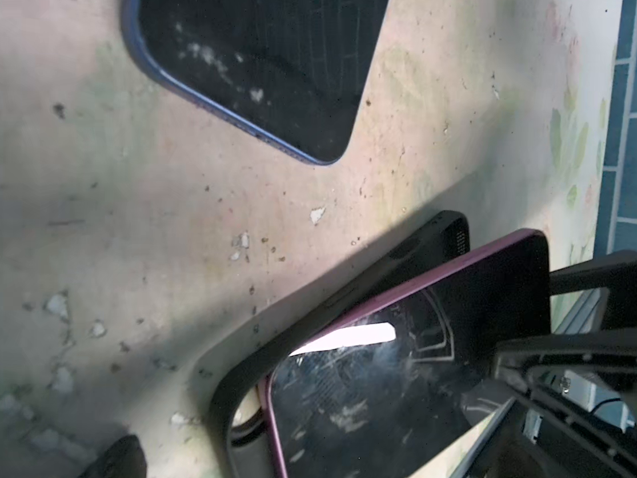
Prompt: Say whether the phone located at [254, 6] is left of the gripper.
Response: Yes.

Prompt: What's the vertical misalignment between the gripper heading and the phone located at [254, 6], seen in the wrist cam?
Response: Up by 9.1 centimeters.

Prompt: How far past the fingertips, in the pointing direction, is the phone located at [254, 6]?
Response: About 4.8 centimeters.

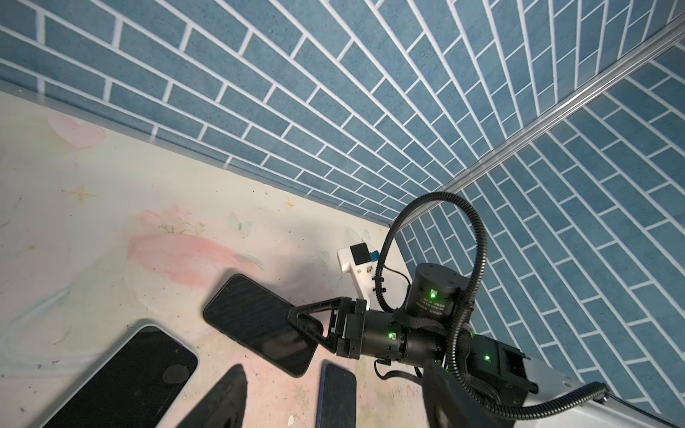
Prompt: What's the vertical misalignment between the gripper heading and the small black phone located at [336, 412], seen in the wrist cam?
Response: Down by 30.0 centimeters.

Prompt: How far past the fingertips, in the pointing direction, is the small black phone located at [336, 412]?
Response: About 15.0 centimeters.

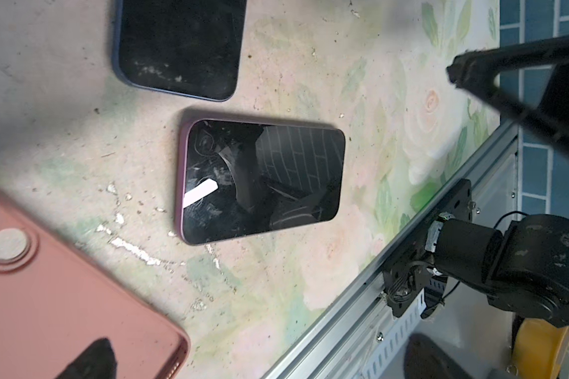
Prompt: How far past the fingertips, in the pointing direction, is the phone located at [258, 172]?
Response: About 13.6 centimeters.

